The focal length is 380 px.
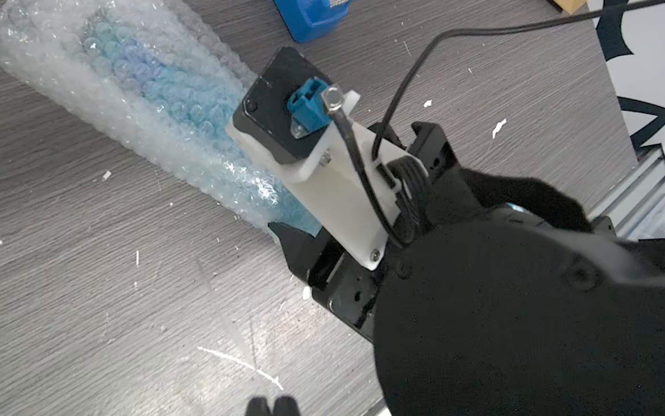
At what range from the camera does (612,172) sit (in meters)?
0.614

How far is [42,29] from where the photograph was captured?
169 mm

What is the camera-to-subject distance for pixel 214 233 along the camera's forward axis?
0.277 metres

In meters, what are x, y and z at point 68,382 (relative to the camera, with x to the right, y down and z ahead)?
(-0.167, 0.104, 0.213)

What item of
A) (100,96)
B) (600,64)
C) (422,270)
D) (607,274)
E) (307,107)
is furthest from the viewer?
(600,64)

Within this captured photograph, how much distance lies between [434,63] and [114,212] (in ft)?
1.158

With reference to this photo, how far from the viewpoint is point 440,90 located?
434 mm

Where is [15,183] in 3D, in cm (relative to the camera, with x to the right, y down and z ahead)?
(-19.7, -1.4, 20.5)

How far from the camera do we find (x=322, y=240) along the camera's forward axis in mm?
189

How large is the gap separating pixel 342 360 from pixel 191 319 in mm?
138

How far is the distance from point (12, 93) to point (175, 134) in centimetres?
11.8

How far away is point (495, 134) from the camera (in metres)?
0.479

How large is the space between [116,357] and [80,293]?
1.85 inches

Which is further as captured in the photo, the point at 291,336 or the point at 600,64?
the point at 600,64

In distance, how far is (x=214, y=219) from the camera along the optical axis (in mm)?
278

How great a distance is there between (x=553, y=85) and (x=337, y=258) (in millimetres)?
490

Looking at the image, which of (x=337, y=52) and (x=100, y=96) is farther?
(x=337, y=52)

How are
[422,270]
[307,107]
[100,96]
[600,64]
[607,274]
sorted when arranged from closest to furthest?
[607,274]
[422,270]
[307,107]
[100,96]
[600,64]

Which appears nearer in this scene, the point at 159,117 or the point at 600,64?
the point at 159,117

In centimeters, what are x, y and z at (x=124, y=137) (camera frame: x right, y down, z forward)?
(-11.7, -3.7, 19.5)

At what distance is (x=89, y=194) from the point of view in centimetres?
22.9

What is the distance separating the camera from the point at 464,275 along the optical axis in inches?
3.49

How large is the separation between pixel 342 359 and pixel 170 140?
0.228 m
